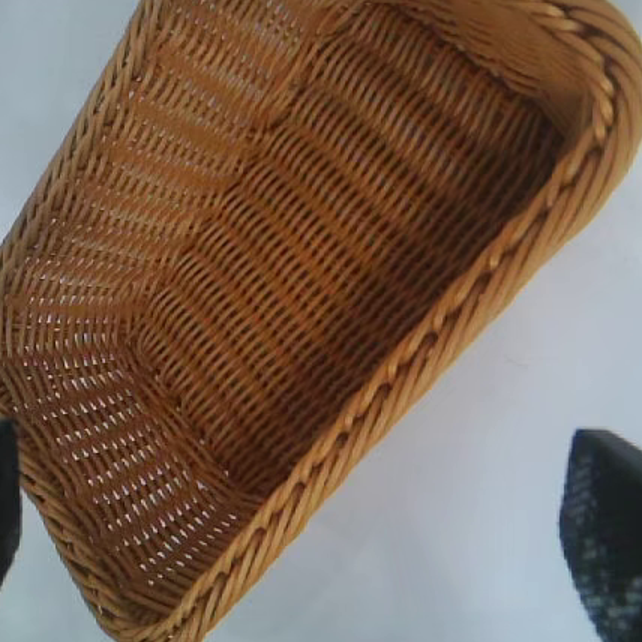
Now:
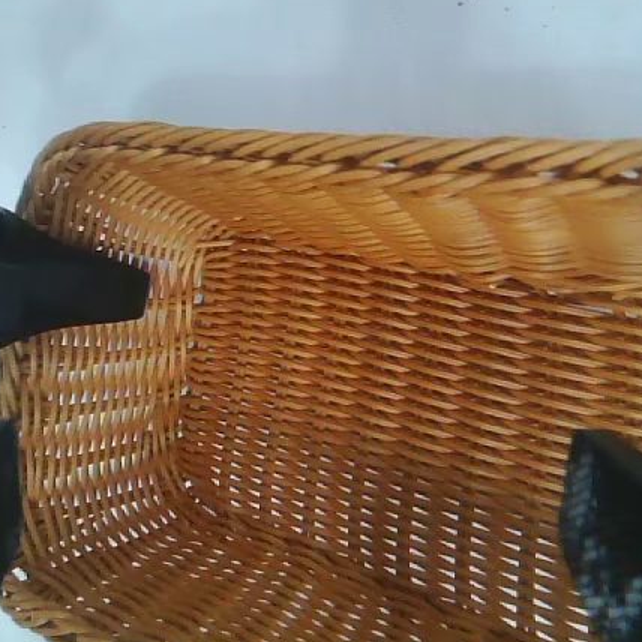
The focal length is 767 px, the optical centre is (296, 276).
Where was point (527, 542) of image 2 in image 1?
moved
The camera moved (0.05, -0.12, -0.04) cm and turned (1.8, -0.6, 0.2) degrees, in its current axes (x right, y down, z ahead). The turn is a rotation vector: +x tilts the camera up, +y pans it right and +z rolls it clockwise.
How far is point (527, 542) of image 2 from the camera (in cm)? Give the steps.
Same point in image 1: it moved, so can't triangulate
Estimated depth ≈ 26.2 cm
